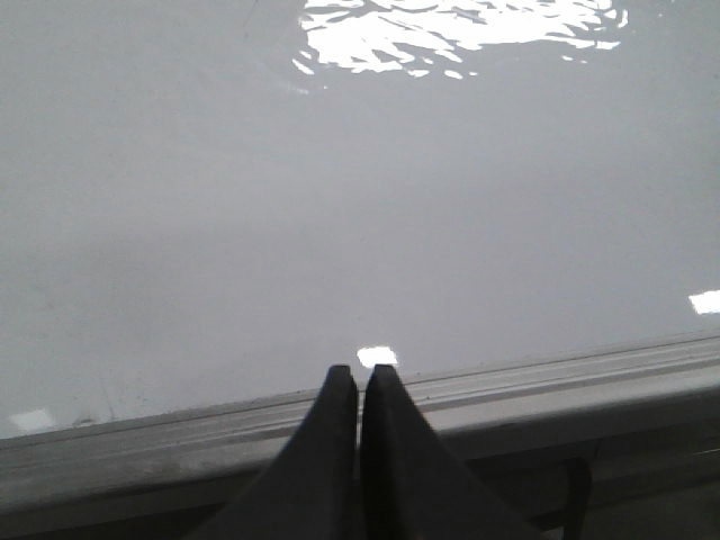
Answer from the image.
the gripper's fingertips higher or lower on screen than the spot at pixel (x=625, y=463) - Higher.
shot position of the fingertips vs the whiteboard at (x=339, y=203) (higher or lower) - Lower.
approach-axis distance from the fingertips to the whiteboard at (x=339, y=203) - 2.8 inches.
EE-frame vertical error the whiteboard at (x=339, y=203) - Up by 0.9 inches.
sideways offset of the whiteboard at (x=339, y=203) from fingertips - Left by 0.2 inches.
